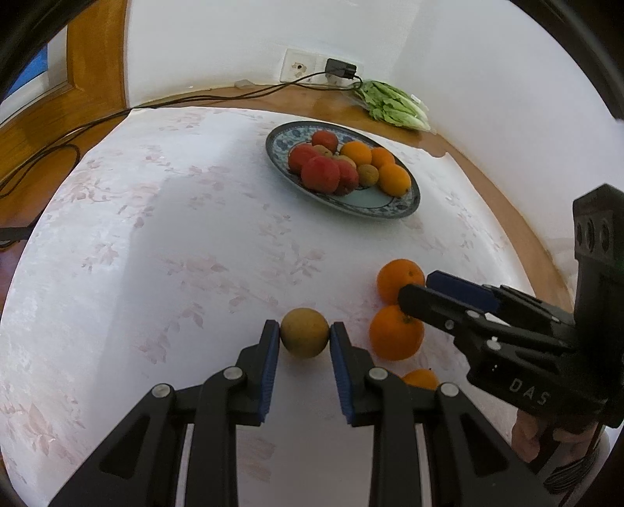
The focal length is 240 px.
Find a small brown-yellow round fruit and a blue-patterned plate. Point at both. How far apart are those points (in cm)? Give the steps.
Small brown-yellow round fruit: pixel (304, 330), depth ~ 11.3 cm
Blue-patterned plate: pixel (371, 203), depth ~ 22.1 cm
Difference across the image ~ 11.4 cm
Depth difference = 22.1 - 11.3 = 10.8 cm
Total distance = sqrt(difference across the image**2 + depth difference**2) = sqrt(11.4**2 + 10.8**2) = 15.7 cm
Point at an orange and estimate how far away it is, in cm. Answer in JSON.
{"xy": [395, 333], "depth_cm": 12.7}
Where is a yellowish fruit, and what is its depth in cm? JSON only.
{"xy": [395, 182], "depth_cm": 22.0}
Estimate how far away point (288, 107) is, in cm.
34.7
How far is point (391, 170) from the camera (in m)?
0.221
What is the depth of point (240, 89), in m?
0.367
